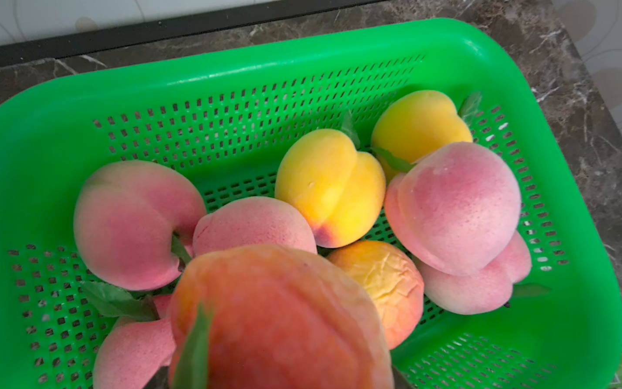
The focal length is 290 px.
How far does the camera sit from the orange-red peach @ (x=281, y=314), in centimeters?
Approximately 6.6 cm
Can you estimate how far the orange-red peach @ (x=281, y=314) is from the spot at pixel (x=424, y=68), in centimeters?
Approximately 25.4 cm
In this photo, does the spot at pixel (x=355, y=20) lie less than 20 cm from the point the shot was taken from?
No
